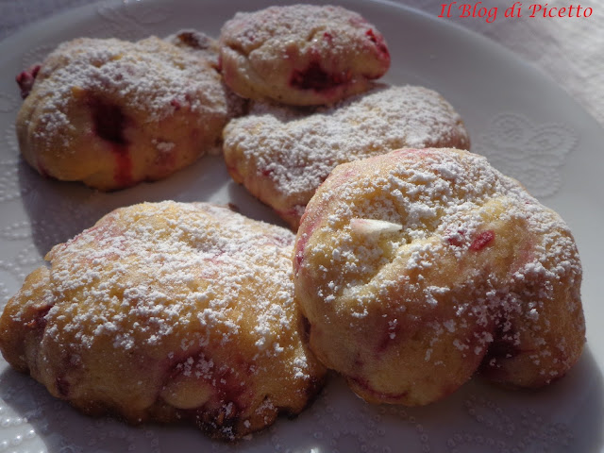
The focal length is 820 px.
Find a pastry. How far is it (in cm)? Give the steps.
Location: (436, 278)
Opposite edges: (297, 239), (583, 321)
Span in the image = √((583 - 297)² + (321 - 239)²) = 298 px
Real span ≈ 7.0 cm
Depth = focal length · real span / span in the image = 820 · 7.0 / 298 = 19.3 cm
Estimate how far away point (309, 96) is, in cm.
24.9
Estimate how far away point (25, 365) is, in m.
0.20
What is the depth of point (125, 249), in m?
0.20
